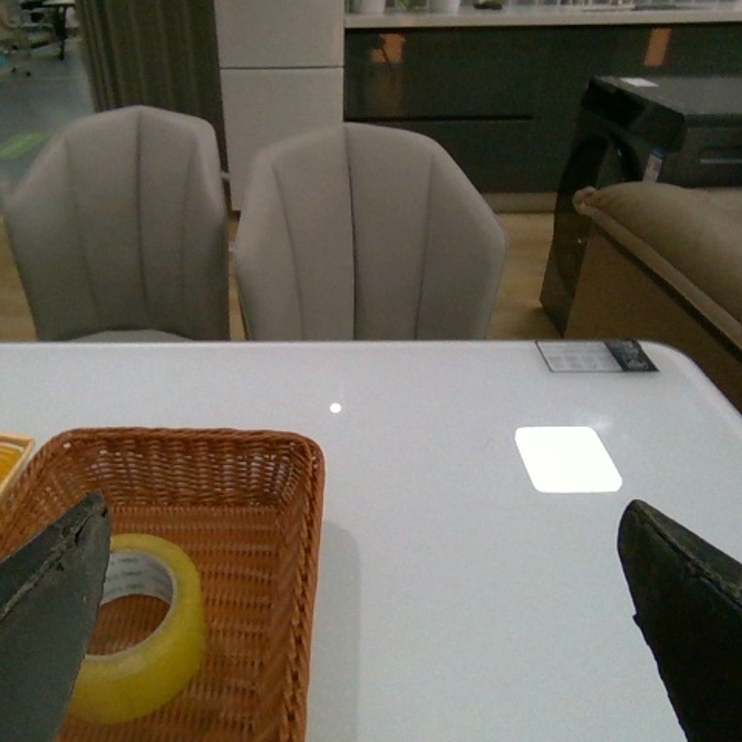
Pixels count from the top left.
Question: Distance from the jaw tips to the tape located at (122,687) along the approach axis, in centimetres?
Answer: Still 14.4 cm.

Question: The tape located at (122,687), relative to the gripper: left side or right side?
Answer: Left, no doubt.

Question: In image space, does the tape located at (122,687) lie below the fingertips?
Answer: Yes.

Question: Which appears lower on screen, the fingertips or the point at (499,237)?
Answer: The fingertips are lower in the 2D image.

